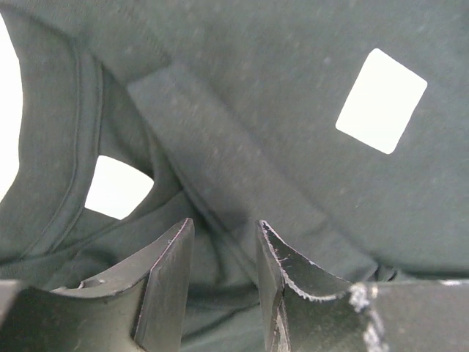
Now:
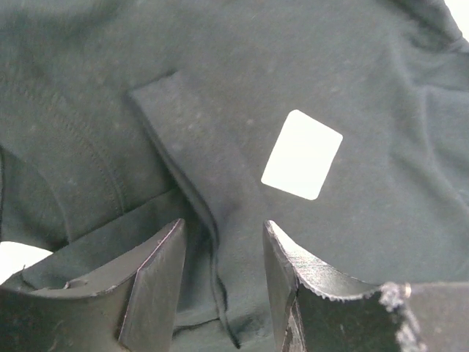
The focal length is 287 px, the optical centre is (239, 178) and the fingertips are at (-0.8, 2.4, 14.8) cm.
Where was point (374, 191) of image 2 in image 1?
[460, 150]
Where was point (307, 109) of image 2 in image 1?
[389, 49]
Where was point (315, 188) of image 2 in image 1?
[392, 141]
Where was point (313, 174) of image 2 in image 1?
[391, 124]
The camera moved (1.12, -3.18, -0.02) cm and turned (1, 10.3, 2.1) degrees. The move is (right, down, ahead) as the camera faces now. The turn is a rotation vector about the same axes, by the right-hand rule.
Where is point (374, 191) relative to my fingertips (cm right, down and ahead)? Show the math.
Same point in image 1: (460, 150)
Lens distortion: small
With the camera's turn undone = (460, 150) rotated by (-1, -10.3, -2.1) degrees = (386, 151)
Disparity in y = 151 − 191 = -40 px
Pixels from centre = 151 − 178 = -27 px
Depth = (focal length × move down − pixels from centre × move ahead) / disparity = (287 × (-3.18) − (-27) × (-0.02)) / (-40) = (-912.66 − 0.54) / (-40) = -913.2 / (-40) = 22.8 cm
Right of the camera = (x − centre x) × depth / focal length = (374 − 239) × 22.8 / 287 = 10.7 cm
Down from the camera = (y − centre y) × depth / focal length = (191 − 178) × 22.8 / 287 = 1.0 cm
Offset = (right, down, depth) − fingertips = (10.7, 1.0, 22.8) − (-0.8, 2.4, 14.8) = (11.5, -1.4, 8.0) cm
Between the fingers? no
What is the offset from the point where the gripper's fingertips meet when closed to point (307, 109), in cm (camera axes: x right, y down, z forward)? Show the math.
Same point in image 1: (389, 49)
Lens distortion: small
With the camera's turn undone = (389, 49) rotated by (-1, -10.3, -2.1) degrees = (323, 60)
Disparity in y = 60 − 109 = -49 px
Pixels from centre = 60 − 178 = -118 px
Depth = (focal length × move down − pixels from centre × move ahead) / disparity = (287 × (-3.18) − (-118) × (-0.02)) / (-49) = (-912.66 − 2.36) / (-49) = -915.02 / (-49) = 18.7 cm
Right of the camera = (x − centre x) × depth / focal length = (307 − 239) × 18.7 / 287 = 4.4 cm
Down from the camera = (y − centre y) × depth / focal length = (109 − 178) × 18.7 / 287 = -4.5 cm
Offset = (right, down, depth) − fingertips = (4.4, -4.5, 18.7) − (-0.8, 2.4, 14.8) = (5.2, -6.9, 3.9) cm
Between the fingers? no
